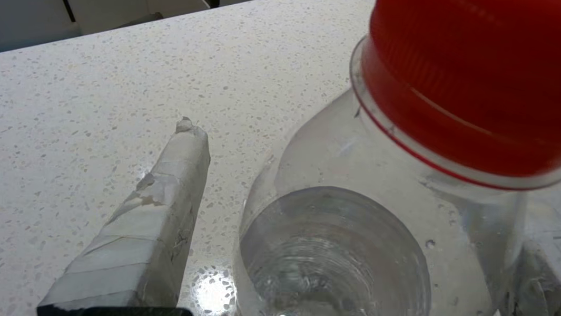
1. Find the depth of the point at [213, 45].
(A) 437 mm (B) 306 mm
B
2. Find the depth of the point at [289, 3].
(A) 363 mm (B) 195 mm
A
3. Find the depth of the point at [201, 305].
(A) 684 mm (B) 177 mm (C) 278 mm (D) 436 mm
B
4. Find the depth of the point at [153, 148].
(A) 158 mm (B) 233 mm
B
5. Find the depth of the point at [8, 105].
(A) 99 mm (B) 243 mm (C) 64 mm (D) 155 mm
B
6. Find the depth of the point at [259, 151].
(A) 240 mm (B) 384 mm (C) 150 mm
A
